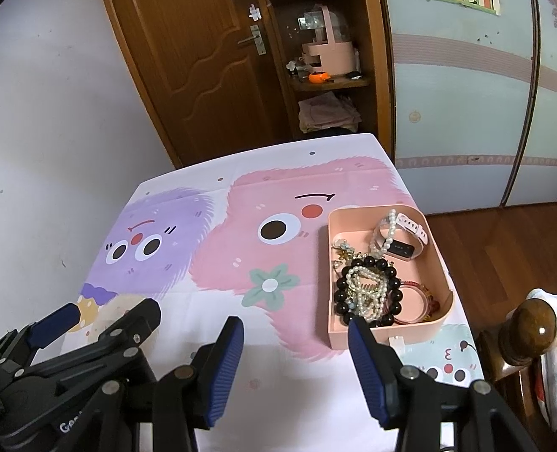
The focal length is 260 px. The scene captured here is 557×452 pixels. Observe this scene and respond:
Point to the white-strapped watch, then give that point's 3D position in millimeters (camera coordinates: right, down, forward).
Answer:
[410, 228], at (153, 0, 273)

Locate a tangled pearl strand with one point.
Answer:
(368, 291)

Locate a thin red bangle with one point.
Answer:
(417,298)

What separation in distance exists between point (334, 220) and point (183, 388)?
30.5 centimetres

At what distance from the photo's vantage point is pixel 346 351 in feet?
0.79

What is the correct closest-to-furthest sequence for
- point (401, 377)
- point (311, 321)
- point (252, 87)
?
1. point (401, 377)
2. point (311, 321)
3. point (252, 87)

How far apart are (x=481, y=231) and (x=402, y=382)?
1.42 meters

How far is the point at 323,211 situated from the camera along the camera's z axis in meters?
0.41

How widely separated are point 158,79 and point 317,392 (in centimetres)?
172.5

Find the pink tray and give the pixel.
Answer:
(332, 268)

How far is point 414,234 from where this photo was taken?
0.894ft

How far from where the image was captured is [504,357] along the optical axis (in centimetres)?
29.5

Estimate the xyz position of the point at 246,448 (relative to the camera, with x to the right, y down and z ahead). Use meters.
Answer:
(-0.037, 0.219, 0.185)

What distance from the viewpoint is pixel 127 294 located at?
0.38 metres

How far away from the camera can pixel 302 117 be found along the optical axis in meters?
1.21

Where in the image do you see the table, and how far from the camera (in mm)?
(294, 420), 200 mm

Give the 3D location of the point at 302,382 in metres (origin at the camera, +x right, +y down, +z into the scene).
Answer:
(0.023, 0.160, 0.228)

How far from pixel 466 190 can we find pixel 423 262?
1.12 meters

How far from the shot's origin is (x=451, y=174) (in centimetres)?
100.8

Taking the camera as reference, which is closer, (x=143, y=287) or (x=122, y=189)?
(x=143, y=287)

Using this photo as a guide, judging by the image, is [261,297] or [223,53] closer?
[261,297]

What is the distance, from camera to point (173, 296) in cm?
35.5

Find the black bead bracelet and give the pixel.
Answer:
[379,266]
